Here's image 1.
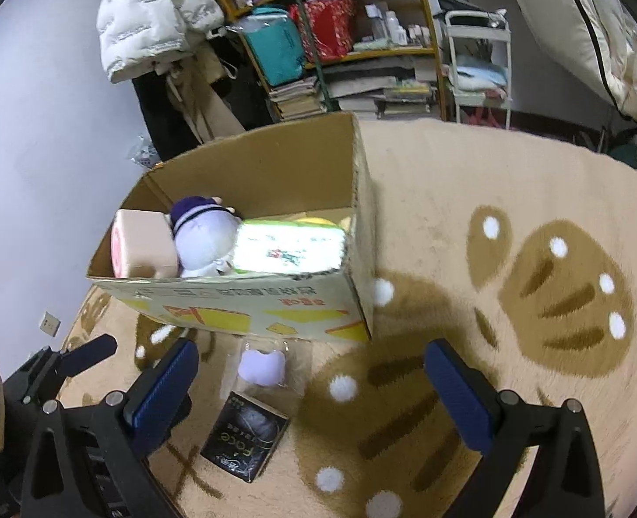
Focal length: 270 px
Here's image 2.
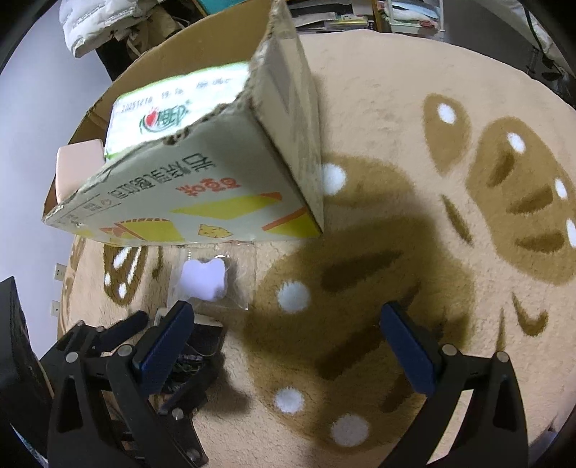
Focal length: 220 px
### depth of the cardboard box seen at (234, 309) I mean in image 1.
168 mm

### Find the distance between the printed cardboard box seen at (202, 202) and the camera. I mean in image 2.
89 mm

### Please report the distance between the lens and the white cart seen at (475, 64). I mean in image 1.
610 mm

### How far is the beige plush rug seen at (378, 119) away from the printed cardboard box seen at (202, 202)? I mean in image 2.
151 mm

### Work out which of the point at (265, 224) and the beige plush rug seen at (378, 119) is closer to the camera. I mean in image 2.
the point at (265, 224)

